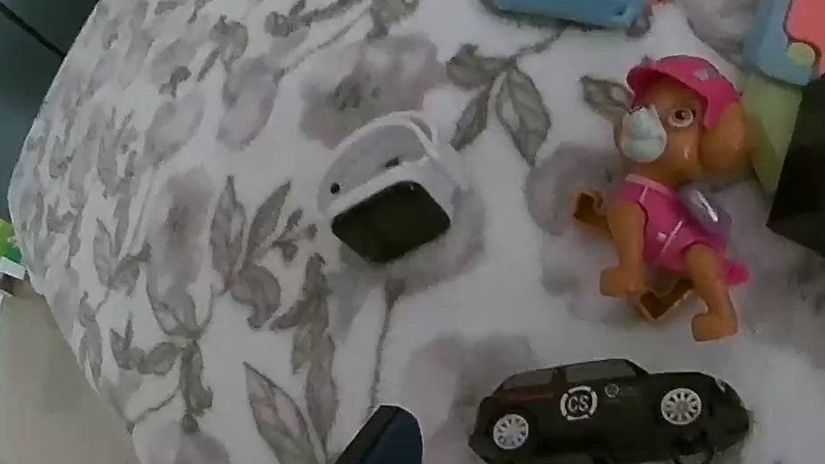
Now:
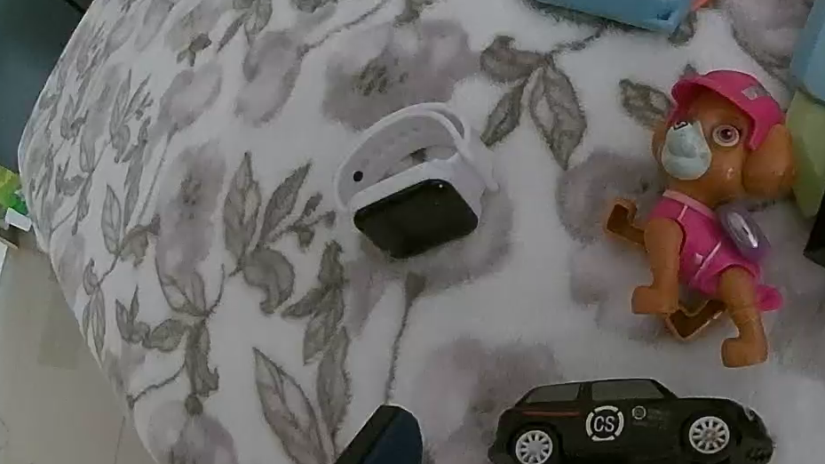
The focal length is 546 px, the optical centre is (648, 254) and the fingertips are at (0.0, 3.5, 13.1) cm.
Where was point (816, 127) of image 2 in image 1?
[772, 105]
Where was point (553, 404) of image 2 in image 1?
[528, 388]
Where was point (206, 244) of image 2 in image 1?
[195, 266]
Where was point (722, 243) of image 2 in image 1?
[684, 221]
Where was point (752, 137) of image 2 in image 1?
[706, 116]
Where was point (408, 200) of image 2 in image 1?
[383, 204]
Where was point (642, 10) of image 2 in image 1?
[598, 8]
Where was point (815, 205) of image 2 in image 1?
[775, 179]
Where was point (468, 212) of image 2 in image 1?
[440, 213]
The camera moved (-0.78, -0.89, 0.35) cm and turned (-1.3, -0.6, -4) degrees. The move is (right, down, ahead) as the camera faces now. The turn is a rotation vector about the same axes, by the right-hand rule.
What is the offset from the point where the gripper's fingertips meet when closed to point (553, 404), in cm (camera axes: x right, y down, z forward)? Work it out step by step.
In image 1: (528, 388)
Lens distortion: small
Without the rotation = (528, 388) rotated by (1.3, 0.6, 4) degrees = (526, 366)
Parallax in y = 366 - 404 = -38 px
Pixels from centre = 366 - 254 = 112 px
Depth = (focal length × move down - pixels from centre × move ahead) / parallax = (546 × (-0.89) - 112 × 0.35) / (-38) = (-485.94 - 39.2) / (-38) = -525.14 / (-38) = 13.8 cm
Right of the camera = (x - centre x) × depth / focal length = (553 - 648) × 13.8 / 546 = -2.4 cm
Down from the camera = (y - centre y) × depth / focal length = (404 - 254) × 13.8 / 546 = 3.8 cm
Offset = (right, down, depth) - fingertips = (-2.4, 3.8, 13.8) - (0.0, 3.5, 13.1) = (-2.4, 0.3, 0.7) cm
Is that point where the fingertips would close? maybe
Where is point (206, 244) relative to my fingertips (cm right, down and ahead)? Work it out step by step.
In image 1: (195, 266)
Lens distortion: too large to triangulate
Depth ≈ 19.4 cm
Right of the camera ≈ -20.7 cm
Down from the camera ≈ -0.5 cm
Offset = (right, down, depth) - fingertips = (-20.7, -0.5, 19.4) - (0.0, 3.5, 13.1) = (-20.7, -4.0, 6.3) cm
Is that point where the fingertips would close? no
